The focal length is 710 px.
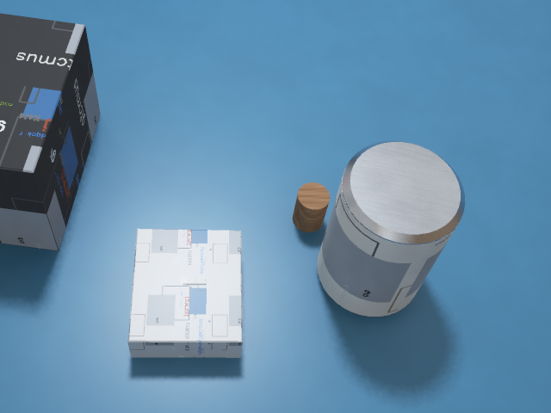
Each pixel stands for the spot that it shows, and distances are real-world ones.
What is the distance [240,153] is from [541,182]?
9.54 inches

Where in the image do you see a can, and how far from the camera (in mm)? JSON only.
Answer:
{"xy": [388, 226], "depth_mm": 403}

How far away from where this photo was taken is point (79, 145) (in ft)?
1.683

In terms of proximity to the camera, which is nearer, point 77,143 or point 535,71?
point 77,143

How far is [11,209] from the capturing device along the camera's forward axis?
454mm

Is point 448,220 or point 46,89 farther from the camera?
point 46,89

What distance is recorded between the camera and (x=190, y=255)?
473mm

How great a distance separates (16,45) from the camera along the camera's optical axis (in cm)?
46.8

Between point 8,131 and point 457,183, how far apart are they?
0.273 metres

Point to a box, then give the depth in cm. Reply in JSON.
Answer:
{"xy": [187, 294], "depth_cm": 45.8}

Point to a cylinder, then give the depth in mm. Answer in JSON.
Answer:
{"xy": [311, 206], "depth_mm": 499}

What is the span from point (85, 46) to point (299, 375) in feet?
0.882

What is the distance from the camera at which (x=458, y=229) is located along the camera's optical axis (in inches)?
21.23

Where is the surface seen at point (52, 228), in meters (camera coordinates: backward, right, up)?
(-0.471, -0.149, -0.015)

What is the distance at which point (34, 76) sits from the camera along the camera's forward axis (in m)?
0.455

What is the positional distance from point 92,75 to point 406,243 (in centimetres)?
26.9

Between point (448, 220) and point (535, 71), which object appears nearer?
point (448, 220)

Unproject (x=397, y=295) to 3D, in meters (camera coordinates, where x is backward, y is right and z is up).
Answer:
(-0.462, 0.079, -0.058)

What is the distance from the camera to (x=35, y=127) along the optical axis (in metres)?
0.433

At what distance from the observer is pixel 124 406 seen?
0.443m
